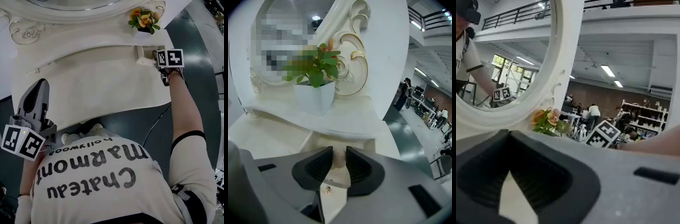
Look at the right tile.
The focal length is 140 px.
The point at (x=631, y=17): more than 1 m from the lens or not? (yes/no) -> yes
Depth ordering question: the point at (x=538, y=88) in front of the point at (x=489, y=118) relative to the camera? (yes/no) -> no
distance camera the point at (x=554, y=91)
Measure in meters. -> 0.609
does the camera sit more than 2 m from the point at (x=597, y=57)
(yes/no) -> yes
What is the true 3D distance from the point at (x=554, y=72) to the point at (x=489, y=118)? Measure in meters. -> 0.312
